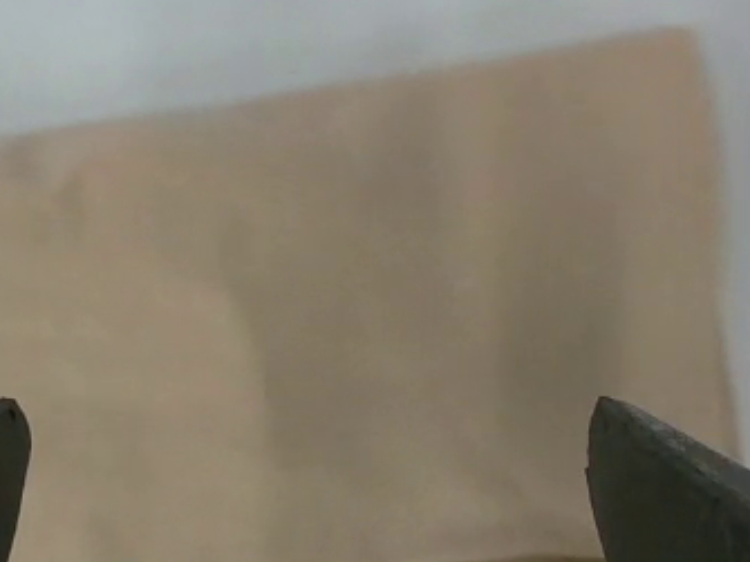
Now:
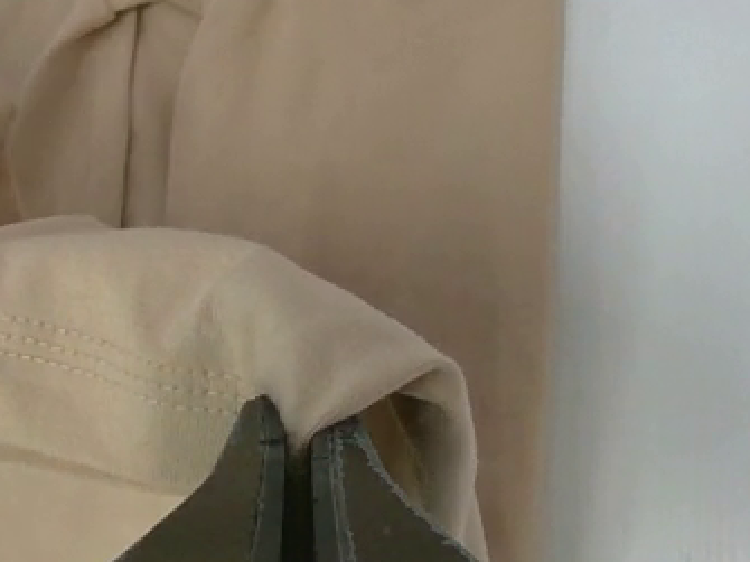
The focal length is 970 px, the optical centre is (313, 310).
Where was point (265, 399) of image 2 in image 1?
moved
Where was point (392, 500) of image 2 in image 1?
on the gripper
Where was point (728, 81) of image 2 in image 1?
out of view
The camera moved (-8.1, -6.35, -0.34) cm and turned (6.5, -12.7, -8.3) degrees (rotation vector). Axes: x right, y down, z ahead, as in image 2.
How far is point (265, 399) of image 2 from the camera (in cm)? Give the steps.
Same point in image 1: it moved, so can't triangulate
Depth ~ 13.9 cm
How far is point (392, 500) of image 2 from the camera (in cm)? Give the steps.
Same point in image 1: it moves with the camera, so can't triangulate
Depth ~ 10.0 cm
